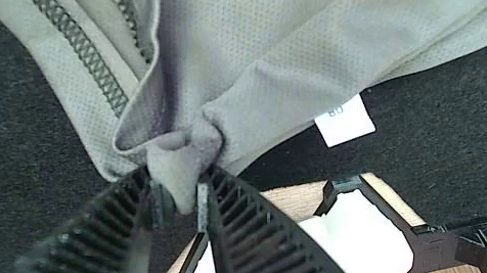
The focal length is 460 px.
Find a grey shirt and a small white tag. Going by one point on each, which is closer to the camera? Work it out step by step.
Grey shirt: at (265, 1), depth ~ 14.1 cm
Small white tag: at (346, 120), depth ~ 17.4 cm
Comparison: 14.1 < 17.4
Answer: grey shirt
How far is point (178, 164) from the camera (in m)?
0.13
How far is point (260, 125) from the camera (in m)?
0.15
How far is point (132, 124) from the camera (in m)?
0.15
